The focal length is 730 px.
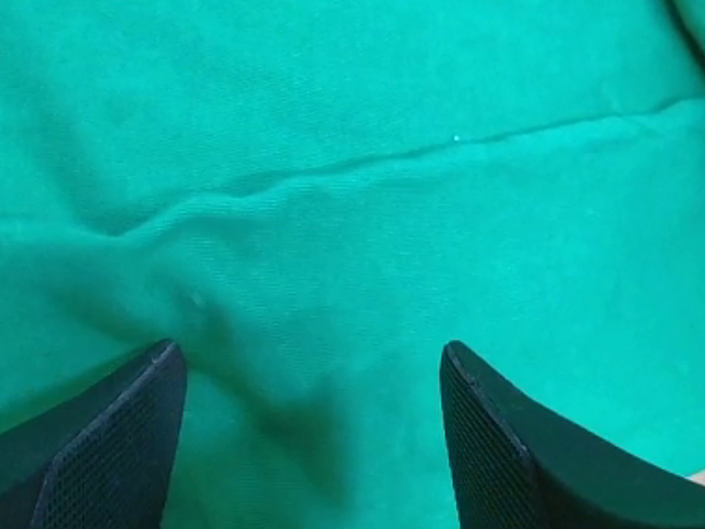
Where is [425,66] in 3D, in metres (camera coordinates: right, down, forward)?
(0.018, -0.049, 0.182)

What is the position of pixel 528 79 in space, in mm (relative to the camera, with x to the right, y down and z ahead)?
(48, -50, 200)

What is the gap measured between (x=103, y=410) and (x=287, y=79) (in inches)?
3.45

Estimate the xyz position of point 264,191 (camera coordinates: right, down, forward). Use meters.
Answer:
(-0.019, -0.016, 0.158)

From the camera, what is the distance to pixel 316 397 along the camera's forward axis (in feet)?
0.534

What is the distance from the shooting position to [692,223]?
230mm

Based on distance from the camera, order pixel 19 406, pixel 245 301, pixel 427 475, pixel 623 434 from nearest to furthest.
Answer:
1. pixel 19 406
2. pixel 245 301
3. pixel 427 475
4. pixel 623 434

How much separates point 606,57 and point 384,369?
11.8 cm

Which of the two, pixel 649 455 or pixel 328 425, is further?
pixel 649 455

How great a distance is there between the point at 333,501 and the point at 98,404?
7.4cm

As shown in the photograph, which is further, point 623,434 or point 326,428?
point 623,434

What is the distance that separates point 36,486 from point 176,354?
0.217 ft

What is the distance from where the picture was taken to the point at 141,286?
143 mm

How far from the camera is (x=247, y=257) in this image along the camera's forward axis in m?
0.155

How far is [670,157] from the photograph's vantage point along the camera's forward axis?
22.6 cm

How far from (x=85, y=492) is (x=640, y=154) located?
0.606 ft

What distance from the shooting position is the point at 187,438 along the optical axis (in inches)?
5.88

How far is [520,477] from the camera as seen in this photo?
84mm

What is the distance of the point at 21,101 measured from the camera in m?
0.136

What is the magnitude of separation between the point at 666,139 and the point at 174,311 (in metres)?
0.160

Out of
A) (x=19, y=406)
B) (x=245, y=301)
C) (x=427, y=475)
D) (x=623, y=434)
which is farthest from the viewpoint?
(x=623, y=434)

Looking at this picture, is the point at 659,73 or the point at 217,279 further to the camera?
the point at 659,73

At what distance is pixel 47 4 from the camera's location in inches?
5.44
